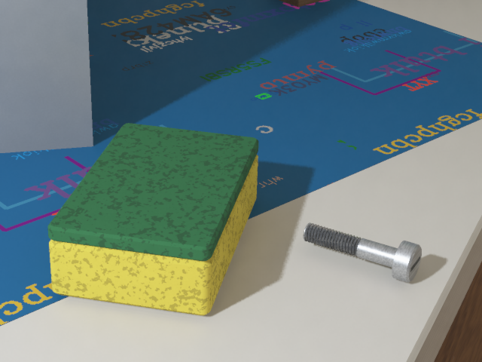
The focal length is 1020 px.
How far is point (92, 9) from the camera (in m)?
0.668
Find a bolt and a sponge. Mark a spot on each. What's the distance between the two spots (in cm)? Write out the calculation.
Bolt: at (369, 250), depth: about 39.6 cm
Sponge: at (156, 219), depth: about 37.2 cm
Gap across the image: about 8.2 cm
Depth gap = 39.6 - 37.2 = 2.4 cm
Distance = sqrt(gap across the image^2 + depth gap^2) = sqrt(8.2^2 + 2.4^2) = 8.5 cm
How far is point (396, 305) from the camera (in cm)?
38.1
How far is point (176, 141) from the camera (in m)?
0.429
